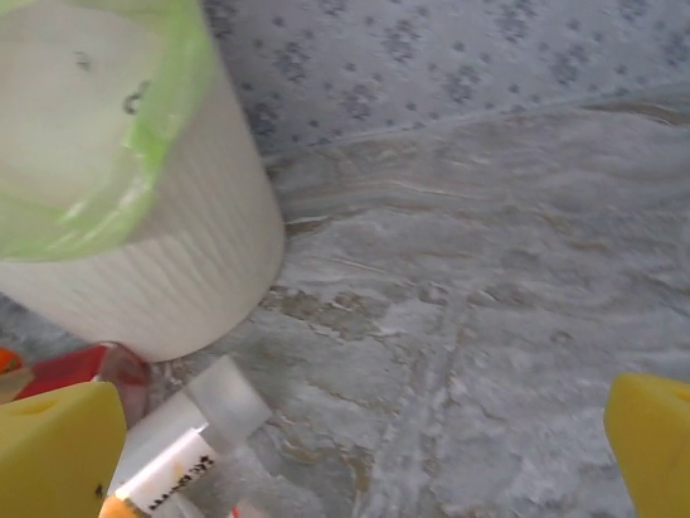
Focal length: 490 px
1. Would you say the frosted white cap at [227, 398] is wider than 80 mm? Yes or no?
No
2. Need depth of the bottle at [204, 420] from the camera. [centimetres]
33.4
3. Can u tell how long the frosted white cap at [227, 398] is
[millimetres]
55
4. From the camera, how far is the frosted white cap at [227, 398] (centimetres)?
34.1
